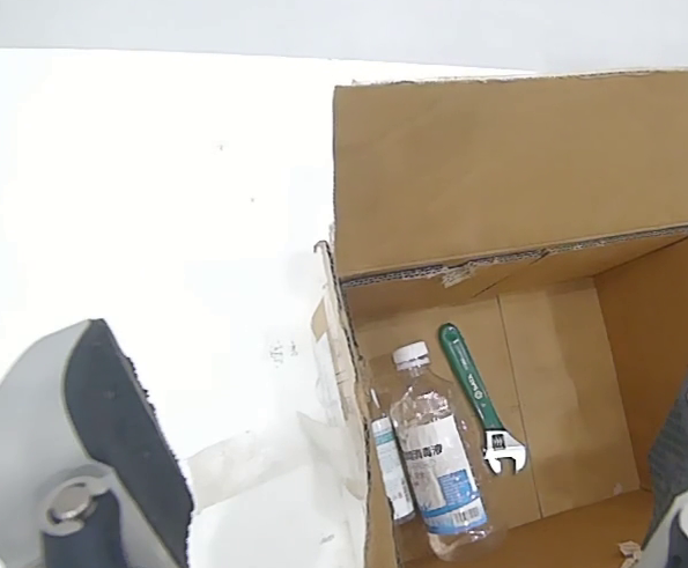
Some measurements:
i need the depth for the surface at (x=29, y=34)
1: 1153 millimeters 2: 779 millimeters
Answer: 1
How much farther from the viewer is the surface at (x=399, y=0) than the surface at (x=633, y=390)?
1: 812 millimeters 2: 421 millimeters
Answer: 1
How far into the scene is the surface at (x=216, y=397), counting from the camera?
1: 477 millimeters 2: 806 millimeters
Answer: 1
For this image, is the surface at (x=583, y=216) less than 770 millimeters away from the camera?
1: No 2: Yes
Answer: 2
